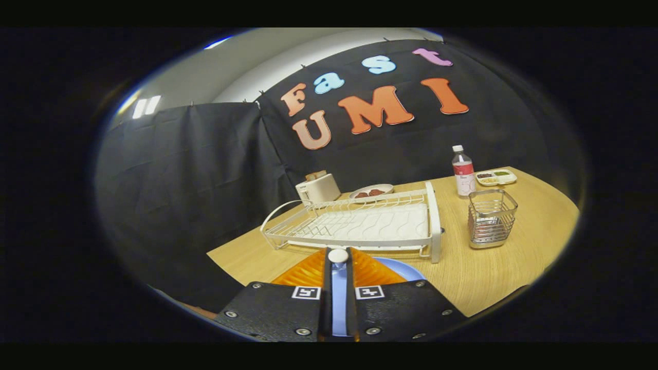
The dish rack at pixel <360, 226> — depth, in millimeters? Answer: Approximately 469 mm.
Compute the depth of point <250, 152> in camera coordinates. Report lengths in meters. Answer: I'd estimate 1.043 m.
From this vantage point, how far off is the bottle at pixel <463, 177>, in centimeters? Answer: The bottle at pixel <463, 177> sits about 37.7 cm away.
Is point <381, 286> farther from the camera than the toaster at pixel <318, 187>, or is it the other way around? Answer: The toaster at pixel <318, 187> lies farther out.
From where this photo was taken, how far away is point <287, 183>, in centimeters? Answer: Looks like 118.2 cm.
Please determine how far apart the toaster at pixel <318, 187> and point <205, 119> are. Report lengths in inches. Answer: 37.6 in or so.
